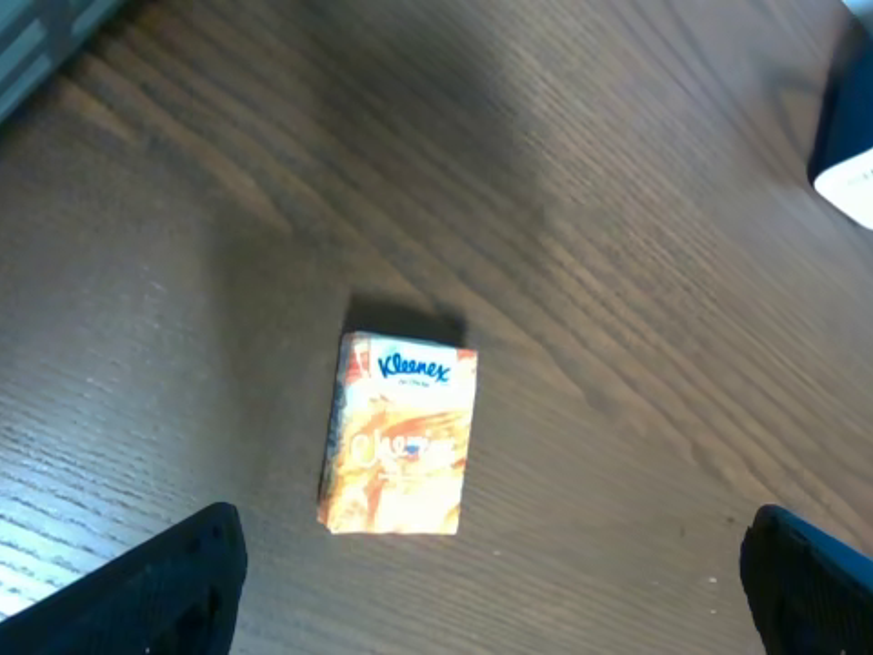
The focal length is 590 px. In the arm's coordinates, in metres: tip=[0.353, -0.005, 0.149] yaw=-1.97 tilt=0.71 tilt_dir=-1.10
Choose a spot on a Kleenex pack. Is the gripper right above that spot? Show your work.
Kleenex pack: pixel (401, 437)
Going straight down, the gripper lands at: (290, 436)
Error right in the picture ≈ 0.035 m
Error up in the picture ≈ 0.001 m
Picture right, in the arm's axes = (cos(yaw), sin(yaw)) = (cos(-1.97), sin(-1.97)) = (-0.389, -0.921)
Picture up, in the arm's axes = (-sin(yaw), cos(yaw)) = (0.921, -0.389)
Move = error right × picture right + error up × picture up = 0.035 × (-0.389, -0.921) + 0.001 × (0.921, -0.389) = (-0.013, -0.033) m
Target = tip + move = (0.353, -0.005) + (-0.013, -0.033) = (0.340, -0.038) m
Distance to move = √((-0.013)² + (-0.033)²) = 0.035 m
Lined up (within 0.02 m)? 0.035 ≥ 0.02, so no
